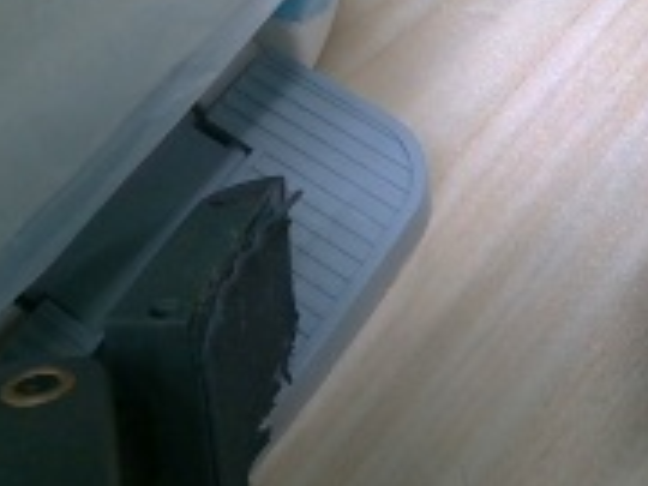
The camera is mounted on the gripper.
How far off is point (448, 423) from whoever took this picture? Tell me briefly.
=> Looks like 11.1 cm.
Point (567, 441) and point (250, 261): which of them is farther from the lens? Answer in a sentence.
=> That would be point (567, 441).
Say the depth of point (250, 397). Tell me briefly.
=> 8.3 cm.
What depth does the camera see point (340, 437) at? Answer in a sentence.
=> It's about 11.6 cm away.
What is the depth value of point (246, 451)? Tell me briefly.
=> 8.0 cm, roughly.
Quick one: depth of point (271, 41)? Tell me briefly.
=> 12.8 cm, roughly.
